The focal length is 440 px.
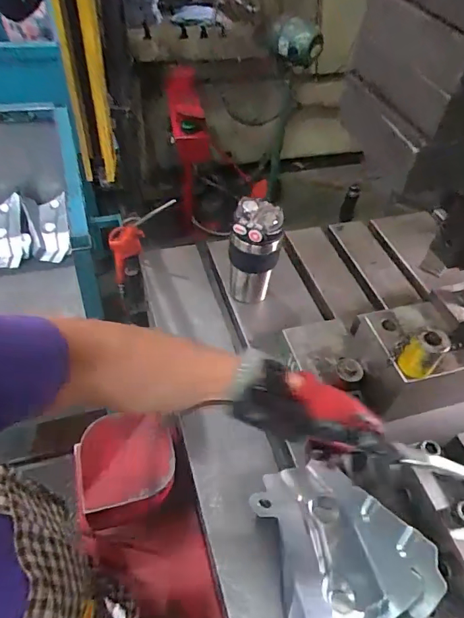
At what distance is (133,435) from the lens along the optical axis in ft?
1.92

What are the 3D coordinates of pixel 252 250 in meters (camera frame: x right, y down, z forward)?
(0.032, -0.090, 0.673)

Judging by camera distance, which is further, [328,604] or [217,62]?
[217,62]

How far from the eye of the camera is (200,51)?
157.9cm

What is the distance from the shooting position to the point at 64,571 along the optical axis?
0.851 feet

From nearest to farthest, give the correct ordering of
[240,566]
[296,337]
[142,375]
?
[142,375], [240,566], [296,337]

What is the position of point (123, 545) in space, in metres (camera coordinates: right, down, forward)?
(-0.140, 0.306, 0.571)

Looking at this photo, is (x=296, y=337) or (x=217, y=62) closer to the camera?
(x=296, y=337)

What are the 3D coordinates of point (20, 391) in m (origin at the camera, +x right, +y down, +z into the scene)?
(-0.162, 0.063, 0.337)

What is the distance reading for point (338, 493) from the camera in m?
0.53

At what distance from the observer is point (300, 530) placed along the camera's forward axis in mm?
486

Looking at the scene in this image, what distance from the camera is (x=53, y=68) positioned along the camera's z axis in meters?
1.17

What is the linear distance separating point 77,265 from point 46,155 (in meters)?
0.30

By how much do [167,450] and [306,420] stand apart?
232 millimetres

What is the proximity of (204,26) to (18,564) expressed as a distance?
174.6 cm

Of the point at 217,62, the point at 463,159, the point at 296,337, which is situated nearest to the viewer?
the point at 463,159

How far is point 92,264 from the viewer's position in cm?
123.6

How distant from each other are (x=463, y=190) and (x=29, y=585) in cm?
32.0

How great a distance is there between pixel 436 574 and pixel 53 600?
0.37 metres

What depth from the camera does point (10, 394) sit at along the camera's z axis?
0.33 metres

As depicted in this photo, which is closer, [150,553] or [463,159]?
[463,159]

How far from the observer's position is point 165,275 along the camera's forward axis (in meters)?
0.80

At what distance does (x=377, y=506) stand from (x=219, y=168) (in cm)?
189.7
